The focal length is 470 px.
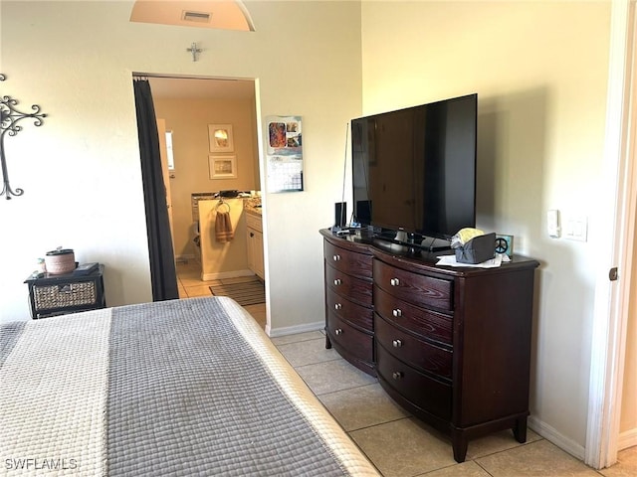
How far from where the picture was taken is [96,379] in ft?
4.64

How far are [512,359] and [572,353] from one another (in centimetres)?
27

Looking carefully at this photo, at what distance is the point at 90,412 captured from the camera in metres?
1.22

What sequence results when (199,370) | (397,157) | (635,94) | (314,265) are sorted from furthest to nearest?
(314,265), (397,157), (635,94), (199,370)

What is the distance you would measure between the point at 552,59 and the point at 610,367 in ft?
4.59

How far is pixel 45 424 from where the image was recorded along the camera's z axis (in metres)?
1.18

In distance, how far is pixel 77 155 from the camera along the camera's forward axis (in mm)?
3178

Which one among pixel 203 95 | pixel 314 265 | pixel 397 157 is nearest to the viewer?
pixel 397 157

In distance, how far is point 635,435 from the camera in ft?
7.35

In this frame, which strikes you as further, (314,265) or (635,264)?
(314,265)

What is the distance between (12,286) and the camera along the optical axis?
3154 millimetres

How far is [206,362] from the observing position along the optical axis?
151 centimetres

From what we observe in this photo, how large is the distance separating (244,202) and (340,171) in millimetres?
2212

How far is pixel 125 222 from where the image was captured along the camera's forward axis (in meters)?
3.35

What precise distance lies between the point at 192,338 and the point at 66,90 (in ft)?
7.43

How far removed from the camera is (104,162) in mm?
3246

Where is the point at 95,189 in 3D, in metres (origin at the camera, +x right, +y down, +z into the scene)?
(-1.55, -0.34, 3.24)

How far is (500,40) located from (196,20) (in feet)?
8.28

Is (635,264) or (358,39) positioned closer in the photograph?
(635,264)

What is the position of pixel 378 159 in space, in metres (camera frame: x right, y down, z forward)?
(0.39, -0.51, 2.99)

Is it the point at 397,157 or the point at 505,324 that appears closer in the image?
the point at 505,324

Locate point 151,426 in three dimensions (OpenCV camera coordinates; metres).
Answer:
(-0.41, 0.46, 1.15)

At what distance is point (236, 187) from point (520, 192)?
18.0ft
